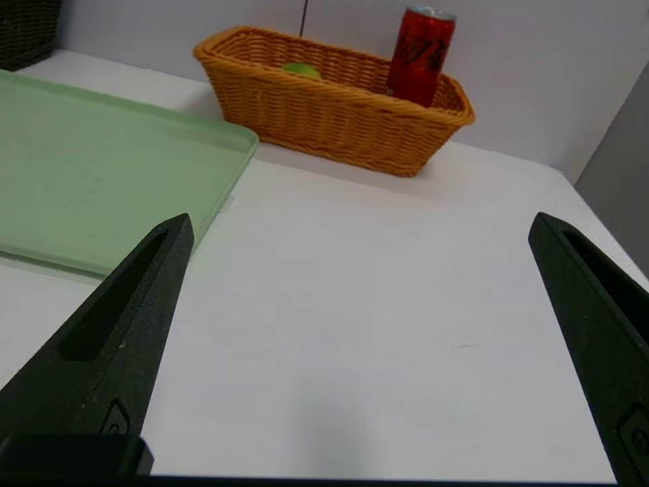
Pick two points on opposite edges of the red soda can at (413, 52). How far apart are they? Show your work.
Real size ≈ 5.4 cm
Opposite edges: (395, 47), (443, 62)
Size in pixels = √((443 - 395)² + (62 - 47)²) = 50 px
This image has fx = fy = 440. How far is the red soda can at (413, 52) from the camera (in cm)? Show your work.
Depth = focal length · real size / size in pixels = 440 · 5.4 / 50 = 47.5 cm
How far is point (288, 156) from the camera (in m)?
0.475
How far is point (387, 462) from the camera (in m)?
0.213
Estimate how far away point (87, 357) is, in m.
0.079
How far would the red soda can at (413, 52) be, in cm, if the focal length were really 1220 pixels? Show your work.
Depth = focal length · real size / size in pixels = 1220 · 5.4 / 50 = 131.8 cm
